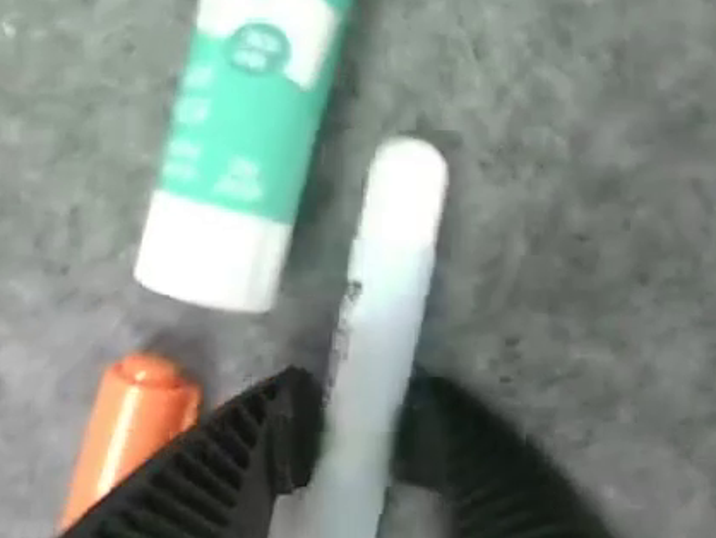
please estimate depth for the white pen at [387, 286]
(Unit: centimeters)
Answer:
Estimated at 11.3 cm.
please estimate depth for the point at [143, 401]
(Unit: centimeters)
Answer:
Estimated at 11.0 cm.
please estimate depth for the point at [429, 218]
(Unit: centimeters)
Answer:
Estimated at 11.4 cm.
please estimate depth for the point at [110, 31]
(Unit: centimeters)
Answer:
Estimated at 11.7 cm.
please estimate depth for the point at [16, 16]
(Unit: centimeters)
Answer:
Estimated at 11.6 cm.
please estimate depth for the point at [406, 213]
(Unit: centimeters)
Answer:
Estimated at 11.3 cm.
